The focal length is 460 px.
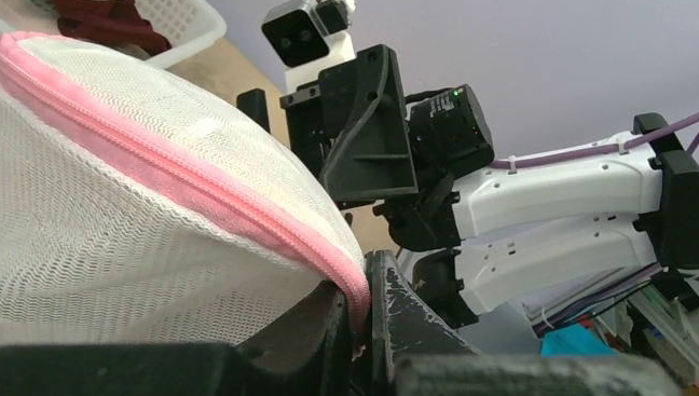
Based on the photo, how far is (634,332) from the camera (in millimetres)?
1207

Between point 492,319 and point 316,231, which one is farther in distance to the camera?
point 492,319

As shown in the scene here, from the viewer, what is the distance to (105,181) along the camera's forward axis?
0.105 m

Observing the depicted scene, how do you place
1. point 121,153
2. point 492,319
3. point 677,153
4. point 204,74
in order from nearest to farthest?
point 121,153 < point 677,153 < point 204,74 < point 492,319

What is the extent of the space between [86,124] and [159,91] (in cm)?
2.1

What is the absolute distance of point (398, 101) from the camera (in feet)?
0.983

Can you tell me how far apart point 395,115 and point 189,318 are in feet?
0.674

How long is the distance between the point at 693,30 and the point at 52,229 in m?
0.724

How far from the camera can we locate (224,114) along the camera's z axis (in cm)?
12.5

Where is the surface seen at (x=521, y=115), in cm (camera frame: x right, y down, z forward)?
(26.8, -12.7, 69.3)

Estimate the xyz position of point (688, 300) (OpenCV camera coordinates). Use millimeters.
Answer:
(954, 290, 1219)

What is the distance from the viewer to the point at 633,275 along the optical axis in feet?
2.298

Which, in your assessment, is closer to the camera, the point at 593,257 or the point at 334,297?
the point at 334,297

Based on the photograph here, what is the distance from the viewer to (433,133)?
1.219 feet

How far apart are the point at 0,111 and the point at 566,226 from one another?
0.447m

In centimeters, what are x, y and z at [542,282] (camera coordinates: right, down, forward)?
(19.8, 8.6, 46.1)

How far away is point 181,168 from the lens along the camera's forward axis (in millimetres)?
100

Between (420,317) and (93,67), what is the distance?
95mm

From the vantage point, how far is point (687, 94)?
594 mm

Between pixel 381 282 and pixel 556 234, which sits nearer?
pixel 381 282

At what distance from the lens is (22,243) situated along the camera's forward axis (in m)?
0.121

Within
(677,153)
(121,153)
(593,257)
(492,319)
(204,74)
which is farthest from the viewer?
(492,319)
